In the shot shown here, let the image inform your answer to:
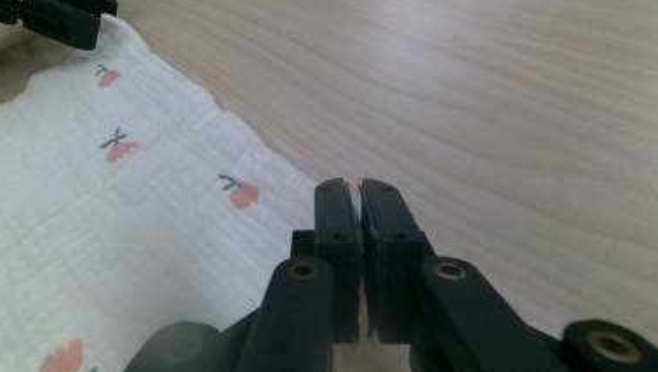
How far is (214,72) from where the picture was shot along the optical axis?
0.223m

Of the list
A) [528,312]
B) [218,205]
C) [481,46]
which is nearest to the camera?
[528,312]

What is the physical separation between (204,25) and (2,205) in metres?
0.161

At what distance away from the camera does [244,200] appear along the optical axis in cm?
16.6

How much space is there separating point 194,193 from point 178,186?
0.034ft

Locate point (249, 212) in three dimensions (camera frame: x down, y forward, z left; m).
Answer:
(0.012, 0.162, 0.034)

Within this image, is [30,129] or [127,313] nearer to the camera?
[127,313]

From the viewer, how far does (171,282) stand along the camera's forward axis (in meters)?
0.150

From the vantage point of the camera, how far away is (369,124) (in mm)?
178

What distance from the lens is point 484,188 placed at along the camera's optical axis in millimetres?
148

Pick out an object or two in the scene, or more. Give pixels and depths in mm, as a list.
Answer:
- cloth [82, 195]: 186 mm

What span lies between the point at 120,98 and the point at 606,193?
24.9cm

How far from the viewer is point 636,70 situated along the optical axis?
16.7cm

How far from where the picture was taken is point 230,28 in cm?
24.6

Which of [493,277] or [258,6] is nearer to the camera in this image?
[493,277]

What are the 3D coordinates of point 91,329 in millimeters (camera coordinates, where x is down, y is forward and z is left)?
(56, 145, 93)

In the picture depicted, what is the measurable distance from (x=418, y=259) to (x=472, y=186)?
84 mm

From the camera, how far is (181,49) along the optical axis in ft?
0.797
